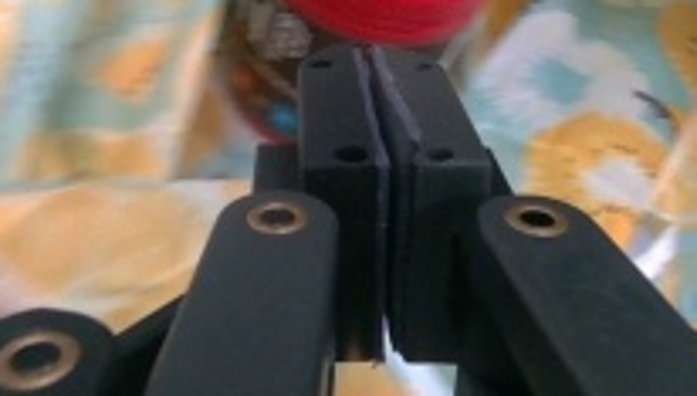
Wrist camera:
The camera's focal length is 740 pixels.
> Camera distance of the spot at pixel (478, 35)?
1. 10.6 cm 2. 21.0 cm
2.
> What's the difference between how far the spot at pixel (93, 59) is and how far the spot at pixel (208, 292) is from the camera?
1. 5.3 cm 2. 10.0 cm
2.
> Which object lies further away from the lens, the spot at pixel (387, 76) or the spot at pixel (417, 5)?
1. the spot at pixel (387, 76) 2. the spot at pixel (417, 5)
2.
